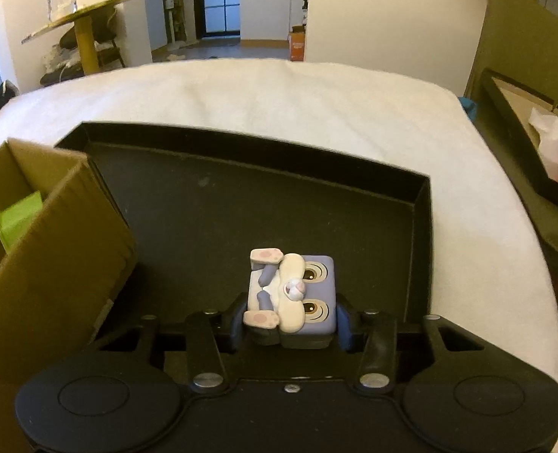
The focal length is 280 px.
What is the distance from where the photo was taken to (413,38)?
110.1cm

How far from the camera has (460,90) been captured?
122.8 centimetres

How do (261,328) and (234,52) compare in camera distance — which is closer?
(261,328)

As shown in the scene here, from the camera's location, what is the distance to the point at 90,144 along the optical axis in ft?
1.02

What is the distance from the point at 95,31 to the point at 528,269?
76.95 inches

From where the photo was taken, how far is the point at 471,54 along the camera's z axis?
1.04 m

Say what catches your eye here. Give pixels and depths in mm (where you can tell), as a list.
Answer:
- pale bag (557, 144)
- black tray (246, 201): 233 mm
- lilac cube-shaped bunny toy (307, 295): 122 mm
- cardboard box (57, 246): 113 mm

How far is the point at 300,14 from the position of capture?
2.06 metres

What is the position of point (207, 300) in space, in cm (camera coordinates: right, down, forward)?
(-4.8, 4.9, 17.8)

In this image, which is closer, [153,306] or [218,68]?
[153,306]

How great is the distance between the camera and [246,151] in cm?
25.3

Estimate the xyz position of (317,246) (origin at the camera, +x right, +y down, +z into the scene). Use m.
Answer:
(0.028, 0.014, 0.205)

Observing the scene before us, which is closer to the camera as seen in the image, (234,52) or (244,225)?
(244,225)

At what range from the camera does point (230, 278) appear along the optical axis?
0.19 meters

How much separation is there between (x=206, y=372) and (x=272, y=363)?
0.340ft

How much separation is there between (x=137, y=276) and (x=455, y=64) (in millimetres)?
1685

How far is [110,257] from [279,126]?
0.25 m

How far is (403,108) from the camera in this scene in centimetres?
38.0
